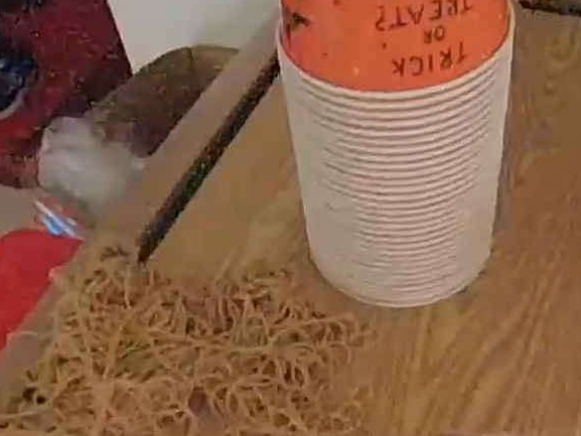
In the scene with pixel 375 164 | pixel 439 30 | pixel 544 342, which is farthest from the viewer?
pixel 544 342

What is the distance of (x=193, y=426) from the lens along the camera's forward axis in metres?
0.556

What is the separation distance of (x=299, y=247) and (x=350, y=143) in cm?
17.5

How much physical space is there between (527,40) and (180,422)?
598 millimetres

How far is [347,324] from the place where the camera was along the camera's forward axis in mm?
601

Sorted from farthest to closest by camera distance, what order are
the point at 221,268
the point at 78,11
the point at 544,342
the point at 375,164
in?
the point at 78,11, the point at 221,268, the point at 544,342, the point at 375,164

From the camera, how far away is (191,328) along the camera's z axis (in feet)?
1.948

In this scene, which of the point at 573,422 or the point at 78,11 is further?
the point at 78,11

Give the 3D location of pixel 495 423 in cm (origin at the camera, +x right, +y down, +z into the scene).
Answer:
(15.5, 15.4, 54.3)

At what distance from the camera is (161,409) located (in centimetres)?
56.2

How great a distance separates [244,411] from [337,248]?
0.146 metres

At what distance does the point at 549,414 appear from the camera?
538 millimetres

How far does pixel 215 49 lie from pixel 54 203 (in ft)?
1.413

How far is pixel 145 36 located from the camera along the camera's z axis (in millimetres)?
1371

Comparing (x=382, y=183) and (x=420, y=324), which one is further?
(x=420, y=324)

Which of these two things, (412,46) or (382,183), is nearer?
(412,46)

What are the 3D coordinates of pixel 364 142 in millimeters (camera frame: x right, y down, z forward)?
(53, -54, 510)

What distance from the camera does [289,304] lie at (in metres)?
0.608

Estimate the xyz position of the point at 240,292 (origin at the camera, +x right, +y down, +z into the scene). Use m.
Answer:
(-0.042, 0.062, 0.618)

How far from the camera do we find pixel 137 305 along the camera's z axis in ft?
1.992

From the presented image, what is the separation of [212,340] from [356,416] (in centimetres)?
12.7

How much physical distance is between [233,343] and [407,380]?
0.140m

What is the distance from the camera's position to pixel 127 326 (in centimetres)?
59.3
